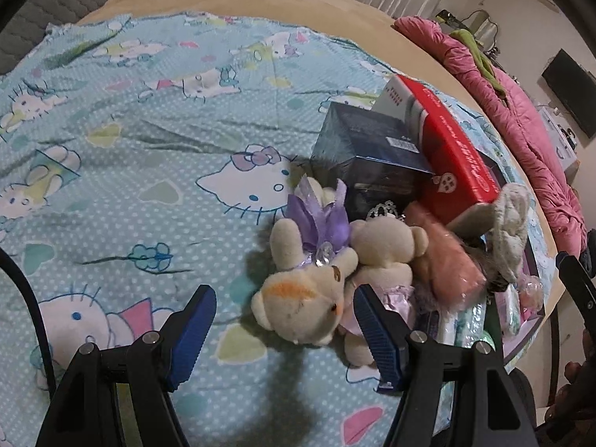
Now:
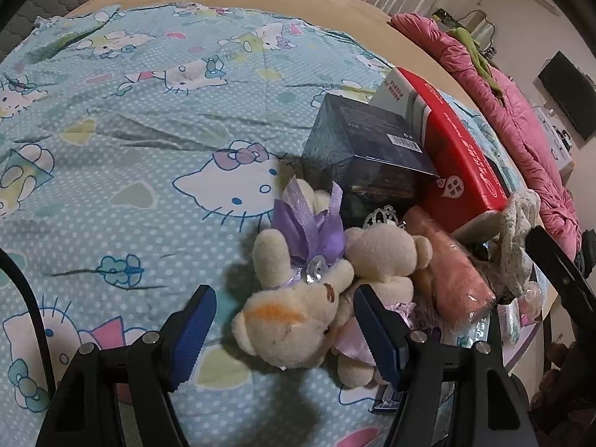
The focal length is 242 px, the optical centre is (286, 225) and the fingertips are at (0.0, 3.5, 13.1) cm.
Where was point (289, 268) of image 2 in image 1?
[302, 253]
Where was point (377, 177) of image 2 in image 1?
[378, 175]
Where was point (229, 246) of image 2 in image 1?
[248, 236]
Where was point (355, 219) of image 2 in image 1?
[359, 214]
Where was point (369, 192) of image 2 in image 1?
[371, 189]
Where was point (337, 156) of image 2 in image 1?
[342, 157]
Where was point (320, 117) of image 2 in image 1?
[327, 122]
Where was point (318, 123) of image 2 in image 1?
[325, 128]
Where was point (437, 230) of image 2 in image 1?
[434, 222]
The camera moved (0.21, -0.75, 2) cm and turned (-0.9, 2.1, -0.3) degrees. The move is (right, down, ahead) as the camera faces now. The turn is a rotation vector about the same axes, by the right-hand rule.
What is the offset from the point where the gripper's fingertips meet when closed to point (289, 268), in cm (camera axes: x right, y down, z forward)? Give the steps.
Match in image 1: (302, 253)
Lens distortion: small
Without the rotation = (302, 253) rotated by (0.9, -2.1, 0.3) degrees = (293, 249)
Parallax in y = 249 − 268 = -19 px
Pixels from centre = 249 − 225 = 24 px
Depth = (focal length × move down − pixels from centre × move ahead) / parallax = (242 × (-0.75) − 24 × 2) / (-19) = (-181.5 − 48) / (-19) = -229.5 / (-19) = 12.1 cm
Right of the camera = (x − centre x) × depth / focal length = (289 − 286) × 12.1 / 242 = 0.1 cm
Down from the camera = (y − centre y) × depth / focal length = (268 − 225) × 12.1 / 242 = 2.1 cm
Offset = (right, down, depth) − fingertips = (0.1, 2.1, 12.1) − (0.0, 3.5, 13.1) = (0.1, -1.4, -1.0) cm
Between the fingers? maybe
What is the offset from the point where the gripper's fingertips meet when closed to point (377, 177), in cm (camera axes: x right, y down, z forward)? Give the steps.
Match in image 1: (378, 175)
Lens distortion: small
Without the rotation = (378, 175) rotated by (0.9, -2.1, 0.3) degrees = (369, 172)
Parallax in x = 369 − 377 = -8 px, too small to triangulate
Estimated depth ≈ 13.8 cm
Right of the camera ≈ 5.5 cm
Down from the camera ≈ -2.9 cm
Offset = (right, down, depth) − fingertips = (5.5, -2.9, 13.8) − (0.0, 3.5, 13.1) = (5.5, -6.4, 0.7) cm
Between the fingers? no
